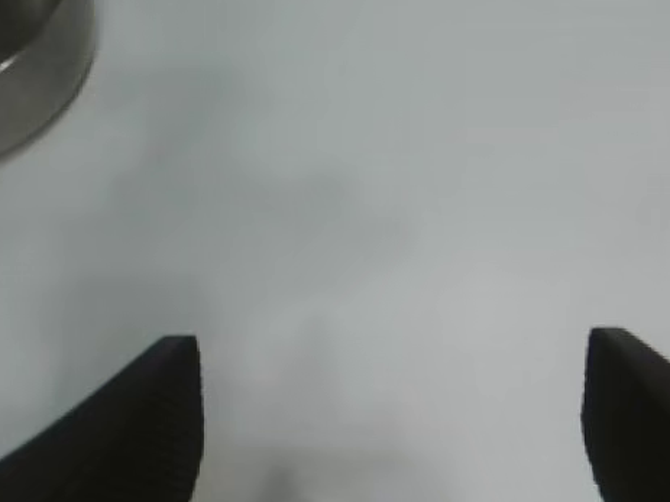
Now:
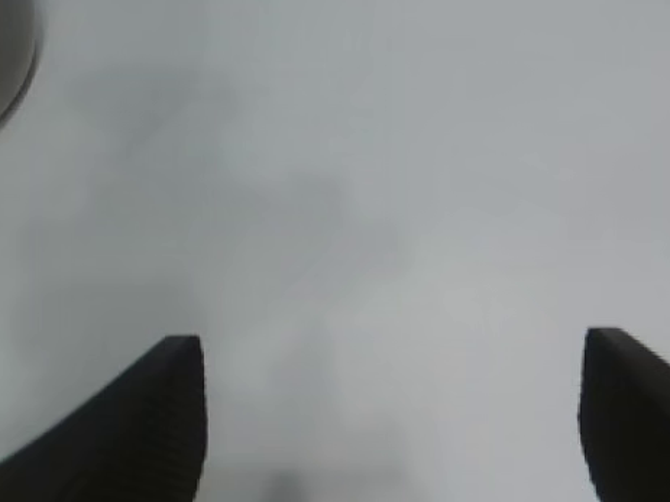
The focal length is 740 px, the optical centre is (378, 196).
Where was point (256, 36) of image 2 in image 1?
[298, 44]
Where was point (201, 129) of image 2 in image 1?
[243, 131]
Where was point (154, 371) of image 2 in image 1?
on the gripper
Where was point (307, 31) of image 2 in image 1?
[346, 40]
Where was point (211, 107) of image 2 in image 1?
[253, 110]
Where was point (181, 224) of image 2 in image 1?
[221, 220]
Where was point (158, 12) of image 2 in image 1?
[206, 18]
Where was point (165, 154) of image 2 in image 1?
[208, 153]
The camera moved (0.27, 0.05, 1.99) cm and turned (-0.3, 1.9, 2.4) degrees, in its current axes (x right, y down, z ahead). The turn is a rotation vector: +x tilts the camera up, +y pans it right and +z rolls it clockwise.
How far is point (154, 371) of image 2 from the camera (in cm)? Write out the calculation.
In image 1: it moves with the camera, so can't triangulate
Depth by eye ≈ 10.4 cm
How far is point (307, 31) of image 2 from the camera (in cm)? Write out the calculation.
In image 1: (346, 40)
Lens distortion: small
Without the rotation = (346, 40) rotated by (0.3, -1.9, -2.4) degrees = (315, 38)
Shift in x = 315 - 307 = 8 px, too small to triangulate
Depth by eye ≈ 44.8 cm
